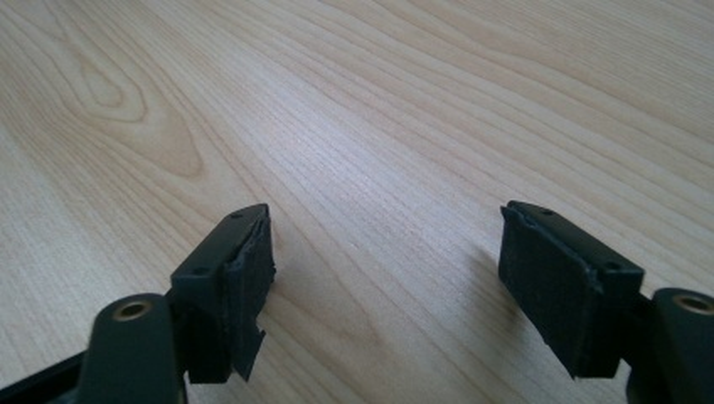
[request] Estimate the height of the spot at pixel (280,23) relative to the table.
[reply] approximately 0.000m
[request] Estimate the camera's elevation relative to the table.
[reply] approximately 0.102m
